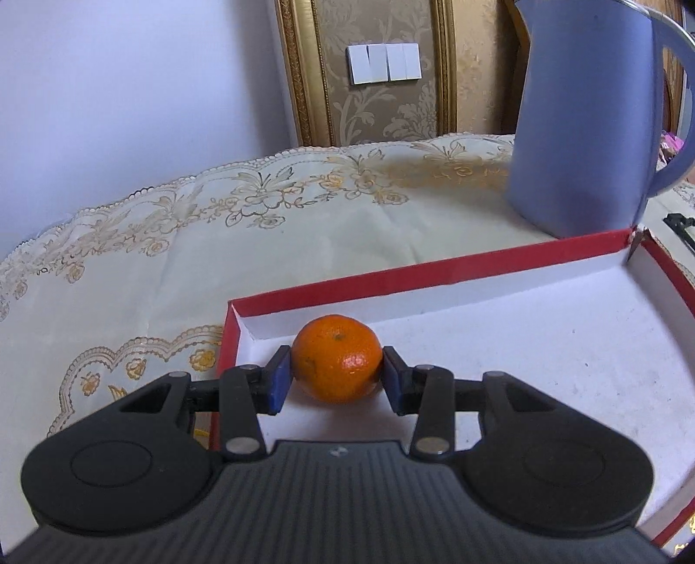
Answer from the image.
Prompt: What distance is the red tray at (435, 269) from the camera at, in centimetres?
Response: Approximately 18.5 centimetres.

Prompt: Find the distance between the red tray at (435, 269) and the orange mandarin at (337, 358). I need it in centimetres.
Response: Approximately 8.7 centimetres.

Prompt: Along the optical axis, what's the offset from the point at (152, 505) to the point at (413, 111), in centimetres?
Response: Approximately 66.0 centimetres.

